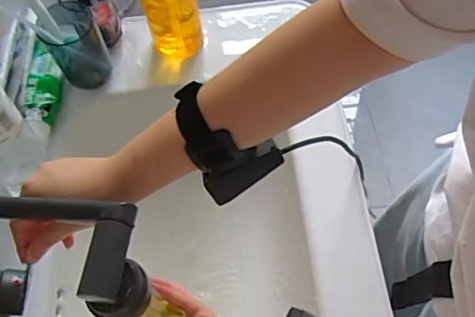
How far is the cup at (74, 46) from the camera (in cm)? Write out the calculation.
Endpoints: (52, 8), (105, 84)
Real span ≈ 11.9 cm
Apparent span = √((105 - 52)² + (84 - 8)²) = 93 px
Focal length ≈ 510 px
Distance from the camera = focal length × real span / apparent span = 510 × 11.9 / 93 = 65.3 cm
